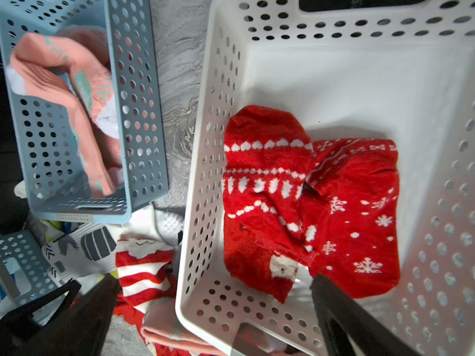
Operator: What's the fingertip-to-target distance if the target is the white basket @ column 196, row 154? Use millimetres. Spell it out.
Robot: One hundred seven millimetres
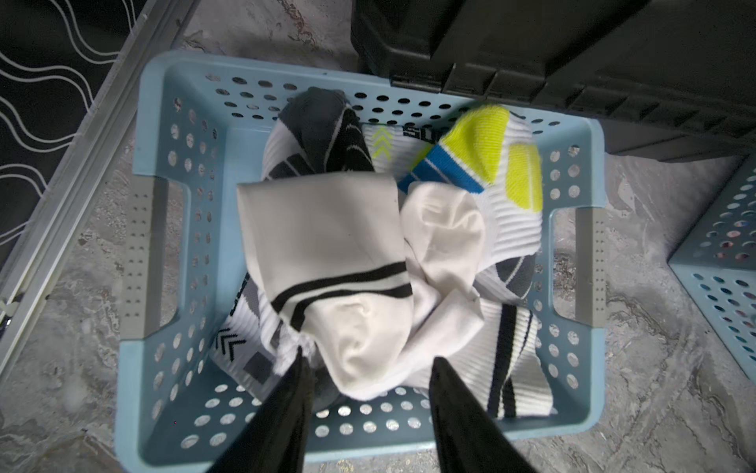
Operator: What's the fingertip-to-target distance if the target is the light blue basket @ column 163, row 122? Use millimetres. Spell it out.
Robot: One hundred sixty-one millimetres
